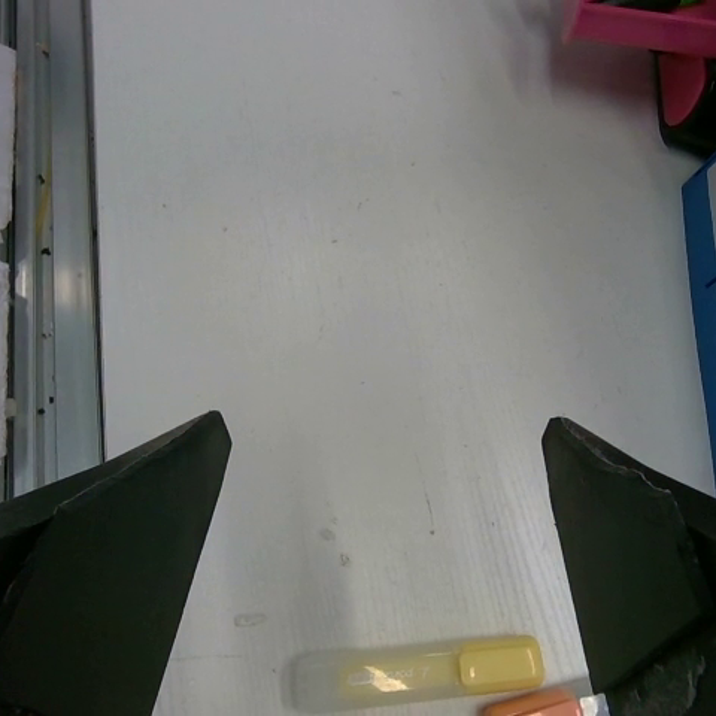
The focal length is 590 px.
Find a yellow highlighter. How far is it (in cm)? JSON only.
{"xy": [343, 679], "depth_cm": 26.3}
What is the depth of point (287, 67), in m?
0.414
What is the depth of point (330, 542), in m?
0.293
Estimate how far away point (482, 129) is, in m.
0.437
